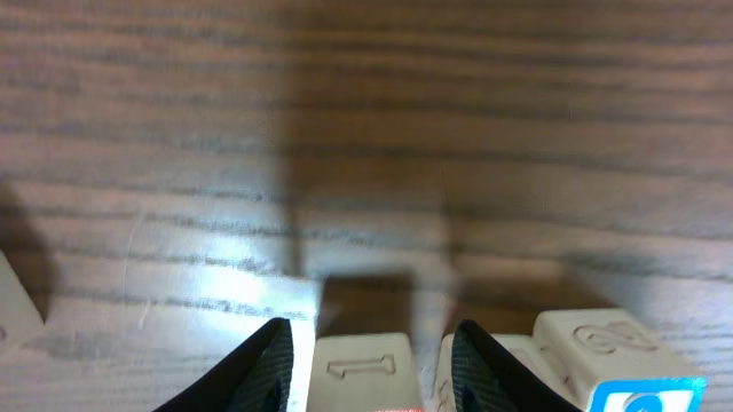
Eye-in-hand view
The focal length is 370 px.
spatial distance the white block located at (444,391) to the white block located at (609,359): 4.5 cm
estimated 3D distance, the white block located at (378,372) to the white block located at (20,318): 10.0 cm
